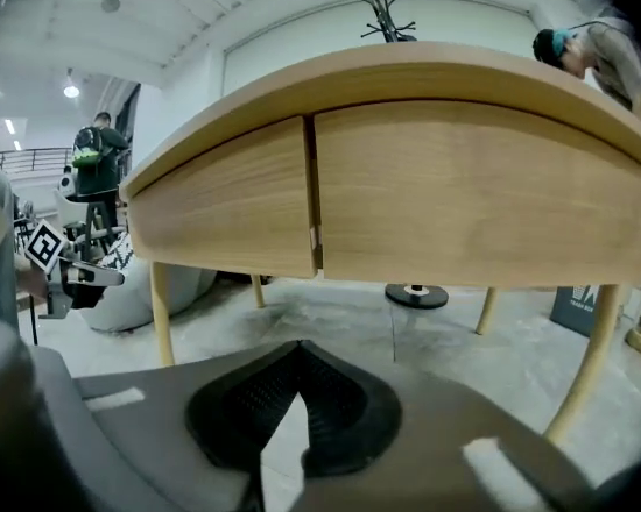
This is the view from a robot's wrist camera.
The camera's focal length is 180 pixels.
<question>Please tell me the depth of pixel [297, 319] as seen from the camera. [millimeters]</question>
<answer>Around 611 mm</answer>
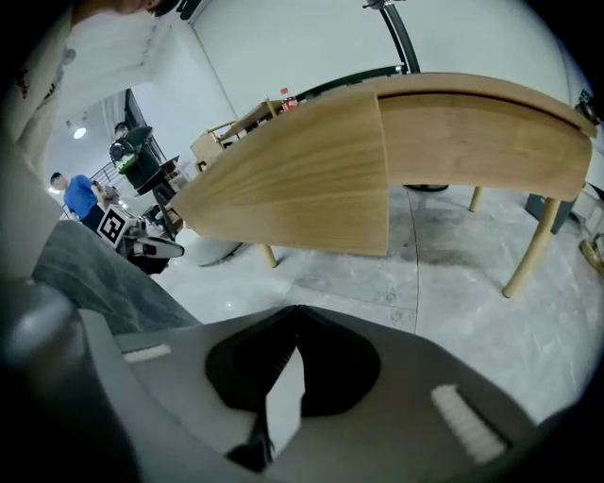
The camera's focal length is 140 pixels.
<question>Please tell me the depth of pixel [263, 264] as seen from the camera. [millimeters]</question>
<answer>Around 628 mm</answer>
